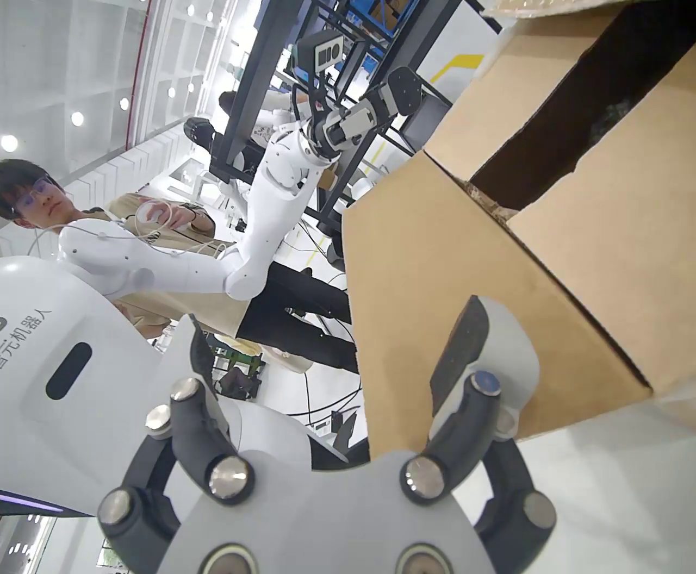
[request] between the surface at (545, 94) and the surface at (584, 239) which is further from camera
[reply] surface at (545, 94)
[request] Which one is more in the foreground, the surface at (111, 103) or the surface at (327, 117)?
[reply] surface at (327, 117)
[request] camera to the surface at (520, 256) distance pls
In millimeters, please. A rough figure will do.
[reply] 147
